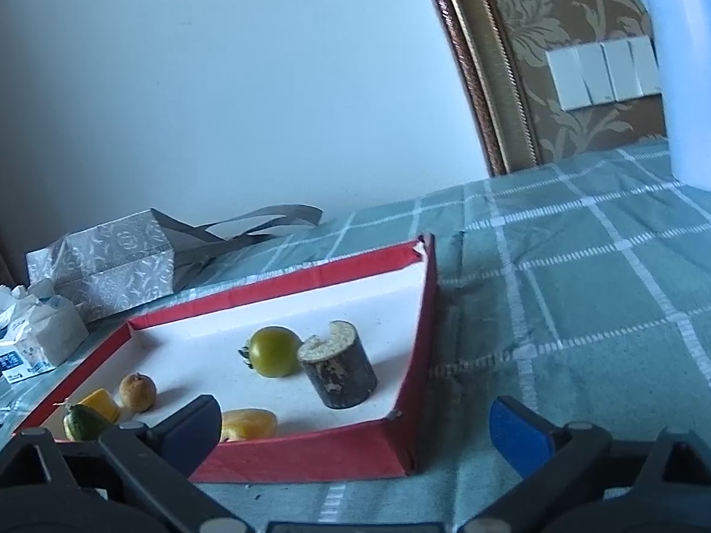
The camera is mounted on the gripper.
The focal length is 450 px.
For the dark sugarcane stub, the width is 3.2 cm.
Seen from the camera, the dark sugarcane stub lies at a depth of 22.7 cm.
